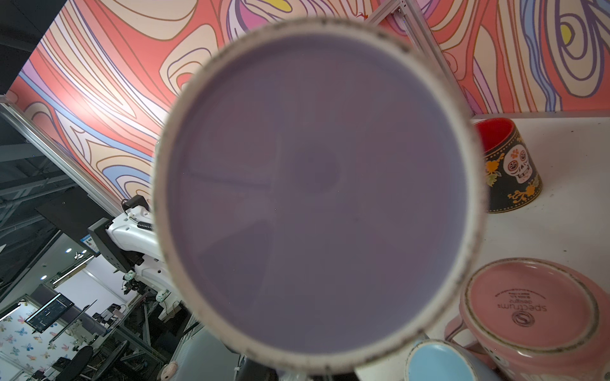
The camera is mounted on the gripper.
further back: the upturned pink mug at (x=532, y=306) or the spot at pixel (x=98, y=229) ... the spot at pixel (x=98, y=229)
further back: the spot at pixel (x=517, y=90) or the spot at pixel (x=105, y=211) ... the spot at pixel (x=105, y=211)
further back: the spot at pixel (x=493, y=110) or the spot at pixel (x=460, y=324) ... the spot at pixel (x=493, y=110)
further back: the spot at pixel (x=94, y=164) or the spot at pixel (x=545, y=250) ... the spot at pixel (x=94, y=164)
